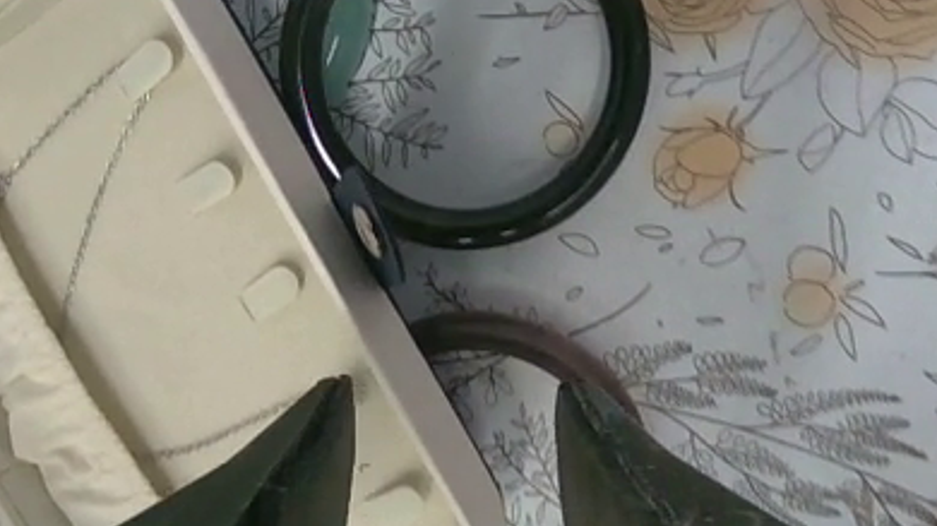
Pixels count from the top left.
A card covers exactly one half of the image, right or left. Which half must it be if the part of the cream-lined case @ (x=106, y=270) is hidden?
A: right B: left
B
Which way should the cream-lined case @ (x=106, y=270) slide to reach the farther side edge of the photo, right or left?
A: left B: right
B
